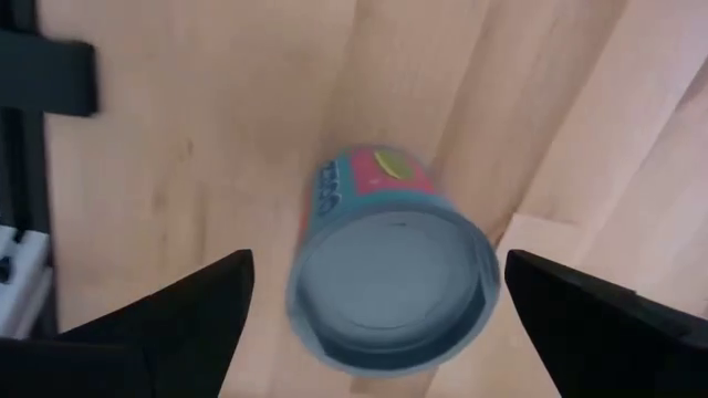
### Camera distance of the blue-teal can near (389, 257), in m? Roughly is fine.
roughly 0.11 meters

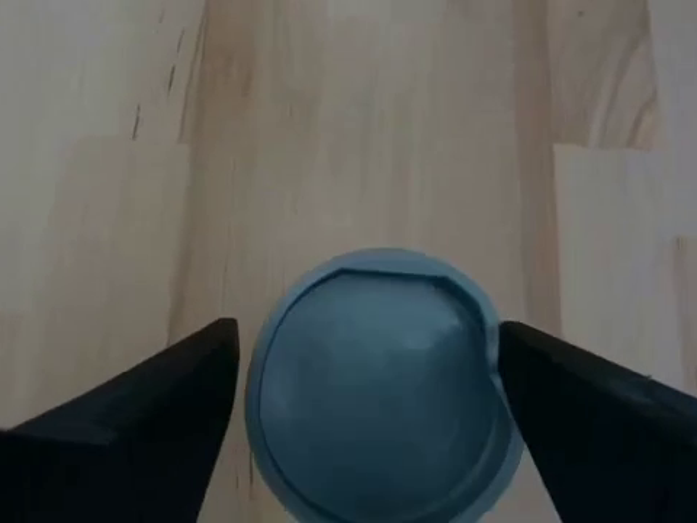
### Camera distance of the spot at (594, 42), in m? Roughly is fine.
roughly 0.19 meters

